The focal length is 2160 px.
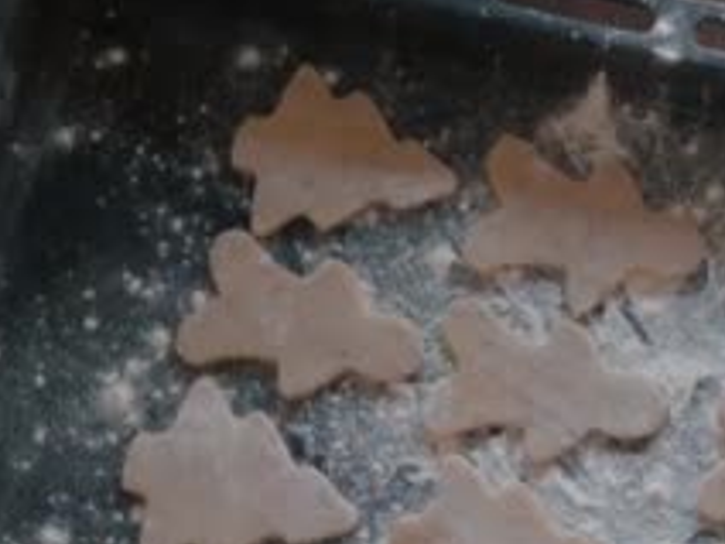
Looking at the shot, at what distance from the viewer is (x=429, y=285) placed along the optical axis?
1.05 m

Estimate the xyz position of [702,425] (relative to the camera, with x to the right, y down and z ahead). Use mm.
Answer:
(158, 72, 995)

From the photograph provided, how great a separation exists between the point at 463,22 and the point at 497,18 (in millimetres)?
19

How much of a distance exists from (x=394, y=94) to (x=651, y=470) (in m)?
0.24

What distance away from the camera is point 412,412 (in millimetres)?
1016

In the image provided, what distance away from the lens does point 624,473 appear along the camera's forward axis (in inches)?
39.0

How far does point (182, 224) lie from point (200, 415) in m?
0.11

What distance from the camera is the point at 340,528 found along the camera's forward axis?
0.98 metres

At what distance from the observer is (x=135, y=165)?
1.09 metres

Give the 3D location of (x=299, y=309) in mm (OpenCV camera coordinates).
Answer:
(-30, 18, 1031)

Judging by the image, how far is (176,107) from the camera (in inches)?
43.2

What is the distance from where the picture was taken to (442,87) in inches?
42.6

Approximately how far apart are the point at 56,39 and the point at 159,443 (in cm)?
23

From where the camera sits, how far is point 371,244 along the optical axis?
1.06 meters

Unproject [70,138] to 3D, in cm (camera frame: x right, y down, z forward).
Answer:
(-15, -7, 109)

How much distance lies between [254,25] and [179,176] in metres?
0.09

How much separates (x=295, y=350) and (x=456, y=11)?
0.18m

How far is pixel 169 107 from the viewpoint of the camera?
1098mm
